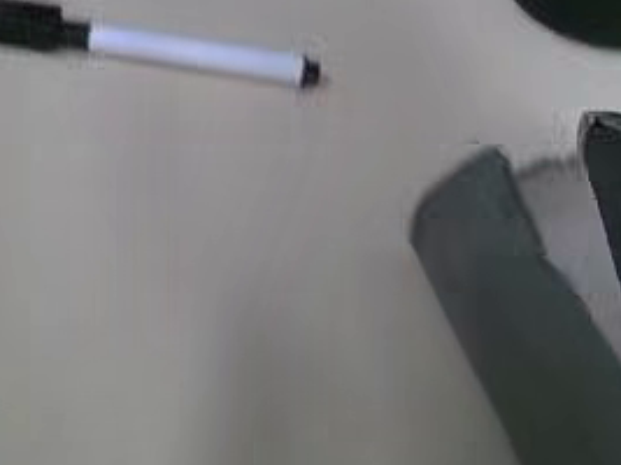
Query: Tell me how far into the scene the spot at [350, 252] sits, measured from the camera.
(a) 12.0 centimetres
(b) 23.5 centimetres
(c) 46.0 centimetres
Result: (b)
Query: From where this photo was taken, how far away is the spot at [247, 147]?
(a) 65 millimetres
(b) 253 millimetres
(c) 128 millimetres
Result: (b)
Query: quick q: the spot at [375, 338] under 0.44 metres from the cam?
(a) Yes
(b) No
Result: (a)
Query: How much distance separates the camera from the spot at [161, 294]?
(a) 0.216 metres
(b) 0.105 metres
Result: (a)
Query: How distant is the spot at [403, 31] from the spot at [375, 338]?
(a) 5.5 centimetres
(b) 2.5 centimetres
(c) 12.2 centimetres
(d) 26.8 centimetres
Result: (c)
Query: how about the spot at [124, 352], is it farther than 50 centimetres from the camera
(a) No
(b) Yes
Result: (a)
